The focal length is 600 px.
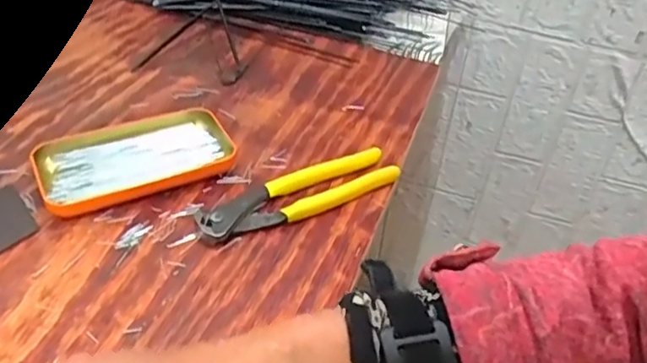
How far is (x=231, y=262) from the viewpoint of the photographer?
41.8cm

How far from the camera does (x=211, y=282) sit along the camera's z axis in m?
0.404

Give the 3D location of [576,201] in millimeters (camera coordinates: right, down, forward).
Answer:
(421, 33, 1002)

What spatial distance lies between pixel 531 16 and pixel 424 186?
0.354 meters

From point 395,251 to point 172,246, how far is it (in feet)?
2.604

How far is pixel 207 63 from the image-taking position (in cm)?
62.8

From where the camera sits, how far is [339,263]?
0.426 metres

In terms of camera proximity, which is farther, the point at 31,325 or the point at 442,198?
the point at 442,198

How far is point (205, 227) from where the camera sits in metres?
0.423

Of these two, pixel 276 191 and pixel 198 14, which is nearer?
pixel 276 191

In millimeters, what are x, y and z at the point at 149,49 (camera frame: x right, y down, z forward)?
(-186, -142, 646)

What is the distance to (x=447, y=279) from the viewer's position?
1.001 ft

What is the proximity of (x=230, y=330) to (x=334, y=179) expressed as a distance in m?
0.164

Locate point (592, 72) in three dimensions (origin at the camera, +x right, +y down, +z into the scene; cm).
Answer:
(38.8, -15.8, 86.8)

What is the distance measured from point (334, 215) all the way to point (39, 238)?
0.212 metres

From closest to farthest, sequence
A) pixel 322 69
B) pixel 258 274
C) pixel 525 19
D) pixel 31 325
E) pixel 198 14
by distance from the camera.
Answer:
pixel 31 325 → pixel 258 274 → pixel 322 69 → pixel 198 14 → pixel 525 19

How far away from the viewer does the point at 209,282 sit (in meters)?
0.403

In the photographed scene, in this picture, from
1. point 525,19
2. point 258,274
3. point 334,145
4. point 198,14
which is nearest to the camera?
point 258,274

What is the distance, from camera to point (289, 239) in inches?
17.30

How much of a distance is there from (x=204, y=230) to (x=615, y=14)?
2.268 feet

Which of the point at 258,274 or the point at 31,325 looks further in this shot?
the point at 258,274

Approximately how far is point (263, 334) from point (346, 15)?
0.525 metres

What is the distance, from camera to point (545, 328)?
11.31 inches
